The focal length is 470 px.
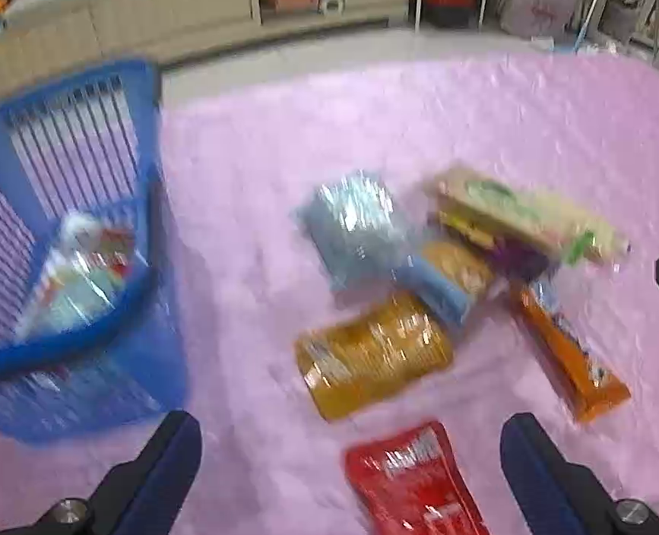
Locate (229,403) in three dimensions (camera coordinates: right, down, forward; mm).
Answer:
(-60, 80, 264)

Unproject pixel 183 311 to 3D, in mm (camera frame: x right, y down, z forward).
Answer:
(-100, 30, 307)

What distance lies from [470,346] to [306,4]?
5.012 feet

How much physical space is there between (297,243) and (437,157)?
0.158 metres

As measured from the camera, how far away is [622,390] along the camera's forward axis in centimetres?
23.7

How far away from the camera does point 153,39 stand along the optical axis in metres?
1.342

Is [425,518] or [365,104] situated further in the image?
[365,104]

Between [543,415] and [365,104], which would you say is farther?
[365,104]

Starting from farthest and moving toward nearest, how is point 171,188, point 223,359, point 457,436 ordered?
point 171,188 > point 223,359 > point 457,436

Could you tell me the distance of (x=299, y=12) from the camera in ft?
4.830

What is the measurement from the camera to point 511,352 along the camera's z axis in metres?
0.277

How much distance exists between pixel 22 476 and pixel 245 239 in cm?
23.5

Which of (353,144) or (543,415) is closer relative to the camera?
(543,415)

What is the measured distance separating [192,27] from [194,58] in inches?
5.46

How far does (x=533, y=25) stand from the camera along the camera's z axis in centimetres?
150.6

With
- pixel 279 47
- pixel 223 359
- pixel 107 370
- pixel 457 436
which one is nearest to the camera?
pixel 107 370

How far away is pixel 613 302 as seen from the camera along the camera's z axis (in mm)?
297

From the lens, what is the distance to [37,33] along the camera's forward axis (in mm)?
1145

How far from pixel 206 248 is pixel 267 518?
0.201 metres

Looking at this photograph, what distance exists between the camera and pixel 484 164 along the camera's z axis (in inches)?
15.64

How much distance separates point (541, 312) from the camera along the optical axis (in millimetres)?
278

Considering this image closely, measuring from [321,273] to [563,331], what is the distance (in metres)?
0.167

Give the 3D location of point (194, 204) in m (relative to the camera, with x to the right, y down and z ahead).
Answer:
(-0.113, -0.054, 0.376)
